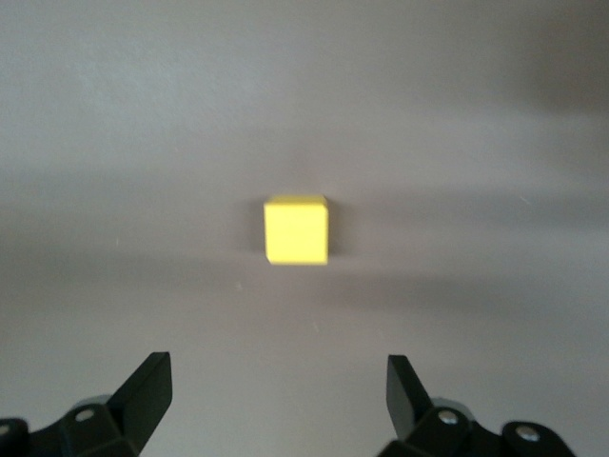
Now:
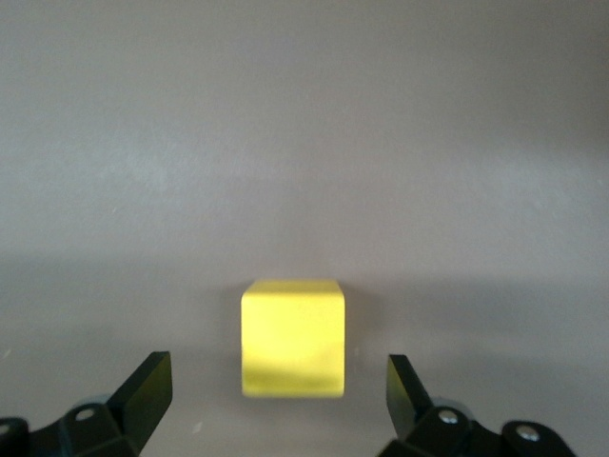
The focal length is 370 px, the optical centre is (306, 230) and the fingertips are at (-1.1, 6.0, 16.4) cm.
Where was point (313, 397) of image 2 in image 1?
[309, 265]
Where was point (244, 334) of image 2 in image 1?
[267, 229]
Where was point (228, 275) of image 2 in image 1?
[252, 192]
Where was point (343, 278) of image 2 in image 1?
[330, 194]
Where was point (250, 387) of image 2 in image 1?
[273, 258]
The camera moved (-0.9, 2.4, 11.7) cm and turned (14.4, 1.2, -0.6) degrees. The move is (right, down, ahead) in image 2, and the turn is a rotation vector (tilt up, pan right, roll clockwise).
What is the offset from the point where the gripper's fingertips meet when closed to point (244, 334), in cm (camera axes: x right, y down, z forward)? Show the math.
In image 1: (267, 229)
Lens distortion: small
Without the rotation = (267, 229) rotated by (-14.4, -1.2, 0.6) degrees = (257, 324)
Shift in x = 257 - 244 = 13 px
Pixels from centre = 257 - 306 = -49 px
Depth = (focal length * move right - pixels from centre * move ahead) / shift = (370 * (-0.9) - (-49) * 11.7) / 13 = (-333 - (-573.3)) / 13 = 240.3 / 13 = 18.5 cm
Right of the camera = (x - centre x) * depth / focal length = (244 - 306) * 18.5 / 370 = -3.1 cm
Down from the camera = (y - centre y) * depth / focal length = (334 - 230) * 18.5 / 370 = 5.2 cm
From the fingertips = (right, down, depth) - fingertips = (-3.1, 5.2, 18.5) - (-1.1, 6.0, 16.4) = (-2.0, -0.8, 2.1) cm
Between the fingers? no
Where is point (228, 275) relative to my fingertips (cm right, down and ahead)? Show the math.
In image 1: (252, 192)
Lens distortion: small, but the shift is too small to rely on once the turn is undone
Estimated depth ≈ 22.6 cm
Right of the camera = (x - centre x) * depth / focal length = (228 - 306) * 22.6 / 370 = -4.8 cm
Down from the camera = (y - centre y) * depth / focal length = (275 - 230) * 22.6 / 370 = 2.7 cm
From the fingertips = (right, down, depth) - fingertips = (-4.8, 2.7, 22.6) - (-1.1, 6.0, 16.4) = (-3.7, -3.3, 6.2) cm
Between the fingers? no
